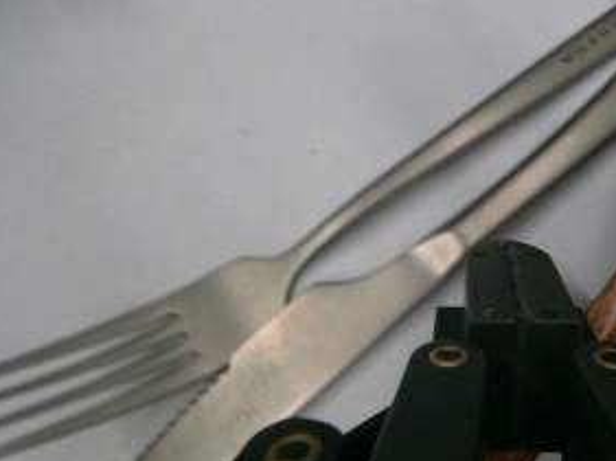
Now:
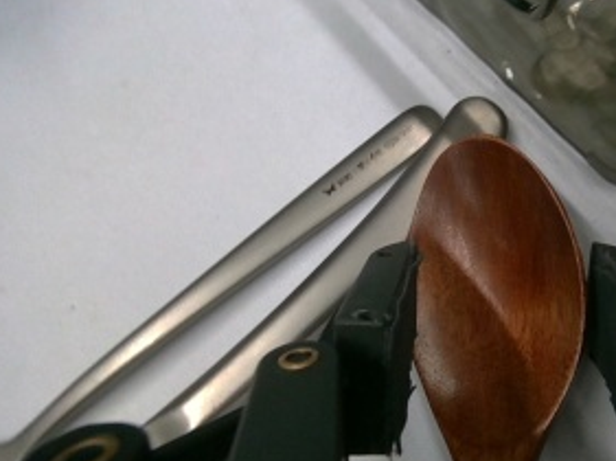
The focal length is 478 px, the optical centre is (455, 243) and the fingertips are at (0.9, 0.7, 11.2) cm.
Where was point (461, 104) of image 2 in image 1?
out of view
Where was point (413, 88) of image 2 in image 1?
out of view
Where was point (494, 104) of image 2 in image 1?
out of view
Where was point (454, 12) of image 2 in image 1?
out of view
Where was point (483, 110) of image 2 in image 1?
out of view
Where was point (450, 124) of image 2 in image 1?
out of view
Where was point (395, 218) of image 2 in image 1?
out of view
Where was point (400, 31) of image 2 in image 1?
out of view
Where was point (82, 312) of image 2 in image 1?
[326, 155]
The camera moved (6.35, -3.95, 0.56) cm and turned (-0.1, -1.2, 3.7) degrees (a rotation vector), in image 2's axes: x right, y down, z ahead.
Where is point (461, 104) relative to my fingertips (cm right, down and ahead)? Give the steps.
Match in image 1: out of view, so can't triangulate
Depth ≈ 12.9 cm
Right of the camera = (x - centre x) × depth / focal length = (461 - 455) × 12.9 / 478 = 0.2 cm
Down from the camera = (y - centre y) × depth / focal length = (104 - 243) × 12.9 / 478 = -3.8 cm
From the fingertips = (right, down, depth) - fingertips = (0.2, -3.8, 12.9) - (0.9, 0.7, 11.2) = (-0.7, -4.5, 1.7) cm
Between the fingers? no
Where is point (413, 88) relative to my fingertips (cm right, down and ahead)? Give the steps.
Match in image 1: out of view, so can't triangulate
Depth ≈ 13.9 cm
Right of the camera = (x - centre x) × depth / focal length = (413 - 455) × 13.9 / 478 = -1.2 cm
Down from the camera = (y - centre y) × depth / focal length = (88 - 243) × 13.9 / 478 = -4.5 cm
From the fingertips = (right, down, depth) - fingertips = (-1.2, -4.5, 13.9) - (0.9, 0.7, 11.2) = (-2.1, -5.2, 2.7) cm
Between the fingers? no
